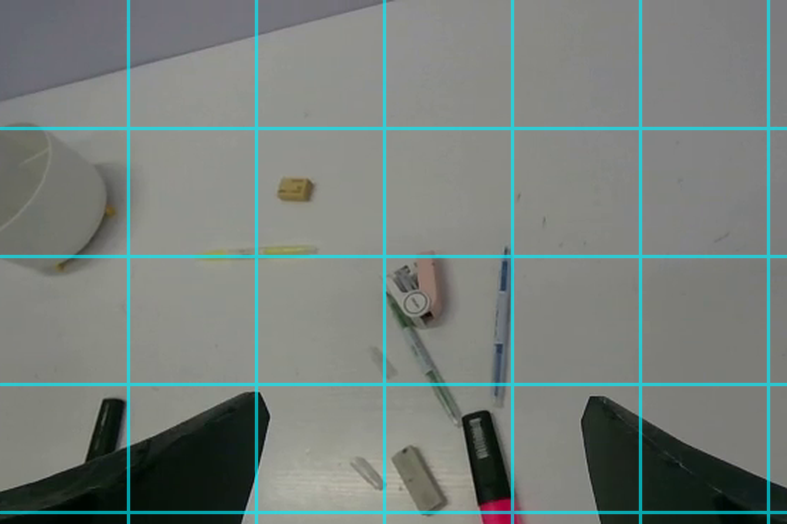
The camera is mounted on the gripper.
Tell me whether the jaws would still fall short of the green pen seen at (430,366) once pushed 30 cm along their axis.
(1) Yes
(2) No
(2)
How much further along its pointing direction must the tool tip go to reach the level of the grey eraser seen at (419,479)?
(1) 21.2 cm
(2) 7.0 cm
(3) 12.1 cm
(3)
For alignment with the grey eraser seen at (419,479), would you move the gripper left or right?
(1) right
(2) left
(2)
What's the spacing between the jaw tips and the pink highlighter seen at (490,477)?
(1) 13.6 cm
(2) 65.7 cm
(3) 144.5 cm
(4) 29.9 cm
(4)
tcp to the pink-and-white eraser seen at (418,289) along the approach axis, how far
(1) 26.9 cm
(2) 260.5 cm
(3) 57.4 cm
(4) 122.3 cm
(1)
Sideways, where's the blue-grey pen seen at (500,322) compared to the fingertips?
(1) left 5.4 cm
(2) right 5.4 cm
(2)
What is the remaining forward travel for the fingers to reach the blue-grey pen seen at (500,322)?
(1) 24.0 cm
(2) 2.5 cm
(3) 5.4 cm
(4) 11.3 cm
(1)
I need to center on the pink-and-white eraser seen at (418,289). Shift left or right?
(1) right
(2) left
(2)
